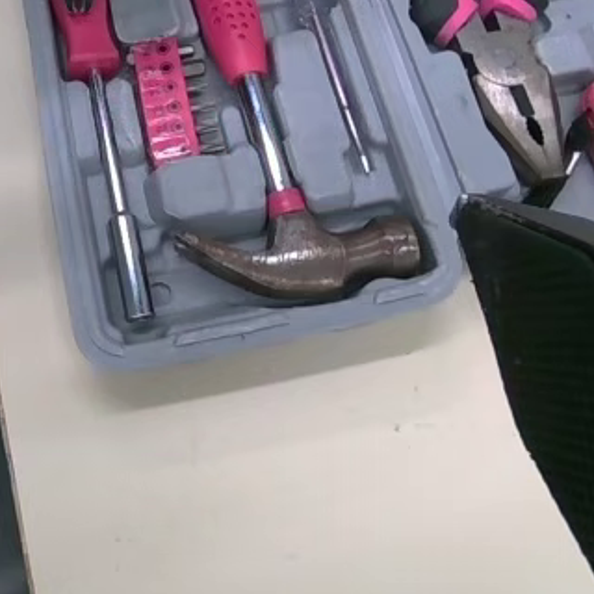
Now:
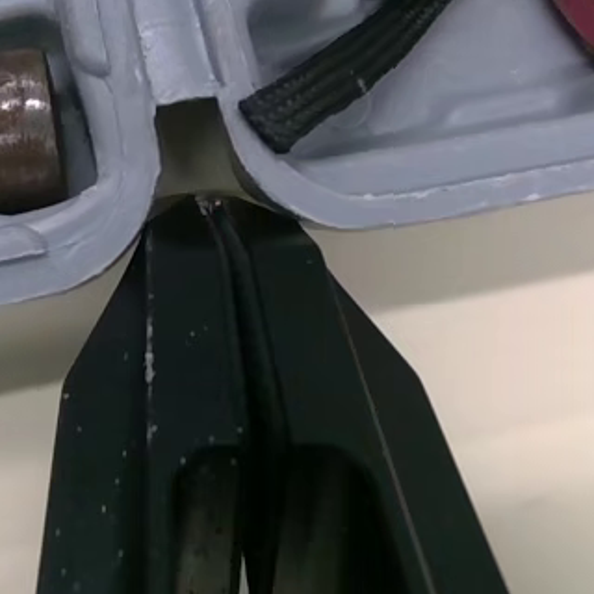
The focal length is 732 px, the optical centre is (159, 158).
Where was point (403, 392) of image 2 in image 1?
on the gripper
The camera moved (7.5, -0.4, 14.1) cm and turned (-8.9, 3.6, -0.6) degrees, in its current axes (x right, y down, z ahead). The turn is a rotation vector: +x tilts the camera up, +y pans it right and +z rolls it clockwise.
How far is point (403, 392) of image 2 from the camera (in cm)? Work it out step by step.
In image 1: it moves with the camera, so can't triangulate
Depth by eye ≈ 6.6 cm
